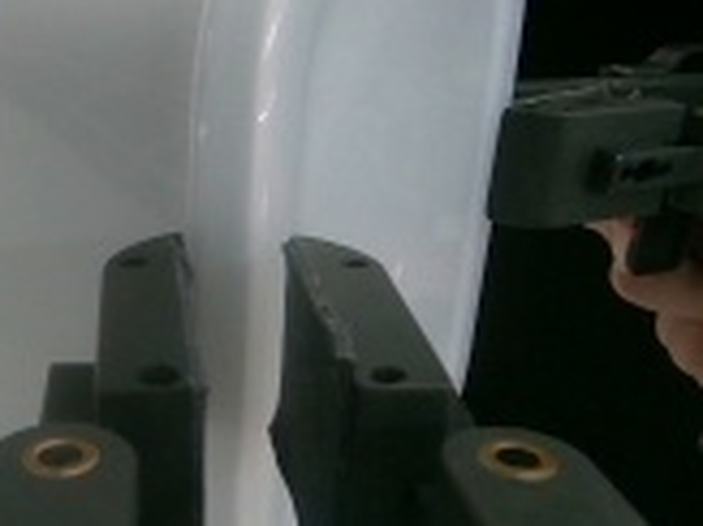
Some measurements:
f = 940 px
What is the depth value of the point at (213, 303) in mm?
Answer: 129 millimetres
quick q: the point at (196, 187) under 200 millimetres from the cam?
Answer: yes
Can you tell how far the tub @ (209, 187) is from the camera in mm?
Answer: 127 millimetres
How much more remote from the camera is the point at (644, 260) than the point at (614, 209) in mm?
Answer: 56 millimetres
